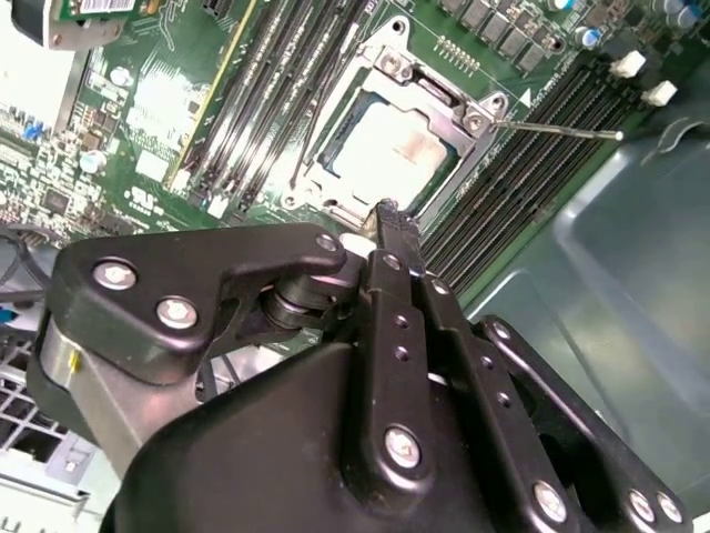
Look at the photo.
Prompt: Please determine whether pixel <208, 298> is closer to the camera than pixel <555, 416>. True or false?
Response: True.

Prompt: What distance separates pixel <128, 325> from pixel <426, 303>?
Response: 7.2 centimeters.

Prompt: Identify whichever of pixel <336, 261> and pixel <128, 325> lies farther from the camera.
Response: Pixel <336, 261>.

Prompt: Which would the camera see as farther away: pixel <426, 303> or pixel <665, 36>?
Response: Pixel <665, 36>.

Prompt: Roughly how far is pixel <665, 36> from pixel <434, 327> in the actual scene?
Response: 17.8 centimeters.

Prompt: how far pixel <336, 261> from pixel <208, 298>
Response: 4.0 centimeters.

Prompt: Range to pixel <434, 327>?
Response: 10.6 centimeters.

